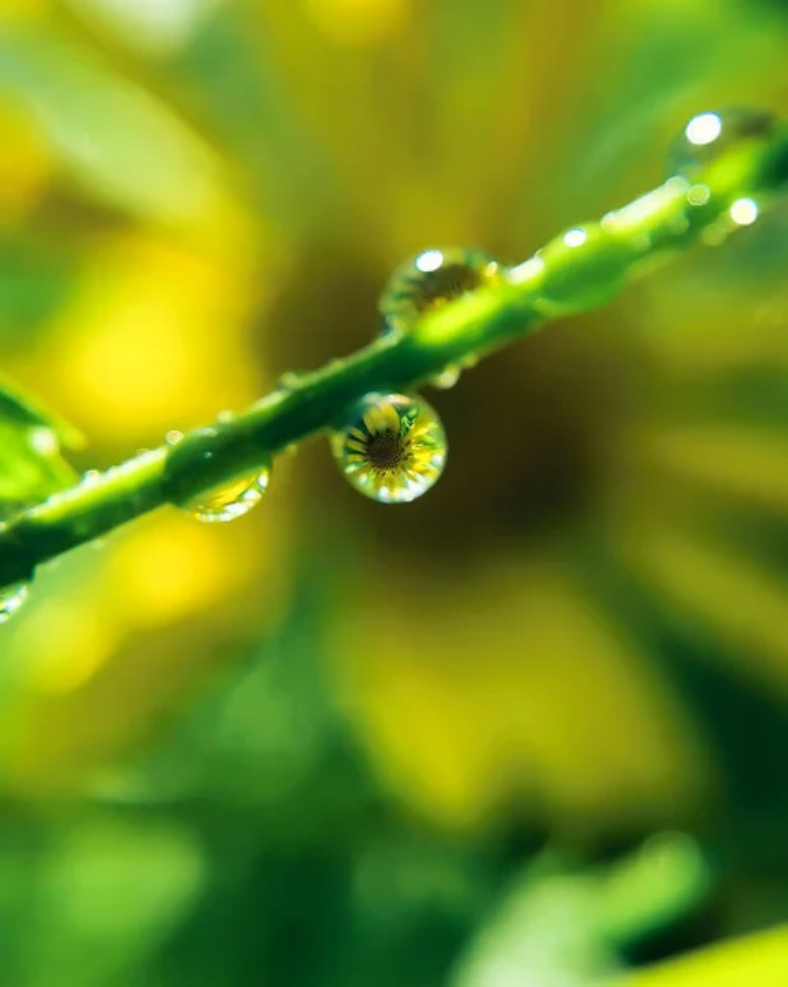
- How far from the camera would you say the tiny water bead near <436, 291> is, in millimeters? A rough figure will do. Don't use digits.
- Forty-three millimetres.
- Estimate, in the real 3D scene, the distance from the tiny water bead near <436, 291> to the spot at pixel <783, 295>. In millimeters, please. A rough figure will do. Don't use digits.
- Twenty-four millimetres.
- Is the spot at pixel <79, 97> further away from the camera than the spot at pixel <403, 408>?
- Yes.
